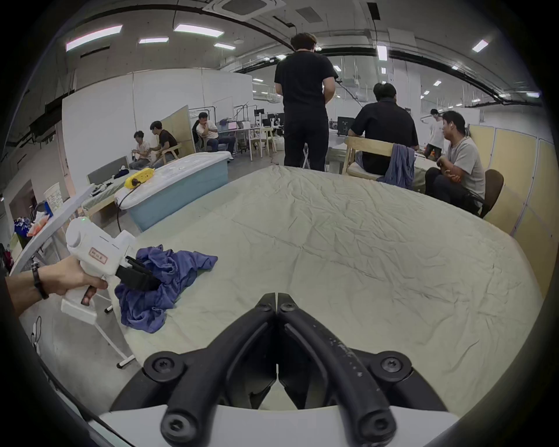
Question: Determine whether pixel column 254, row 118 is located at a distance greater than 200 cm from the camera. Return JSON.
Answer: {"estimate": true}

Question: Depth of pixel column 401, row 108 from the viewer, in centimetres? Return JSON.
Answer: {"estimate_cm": 81.9}

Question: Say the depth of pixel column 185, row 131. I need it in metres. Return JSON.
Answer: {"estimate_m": 2.480}

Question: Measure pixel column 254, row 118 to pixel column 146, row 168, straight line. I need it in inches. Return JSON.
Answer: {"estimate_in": 207.5}

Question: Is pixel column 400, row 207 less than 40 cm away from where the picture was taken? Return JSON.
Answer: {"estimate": false}

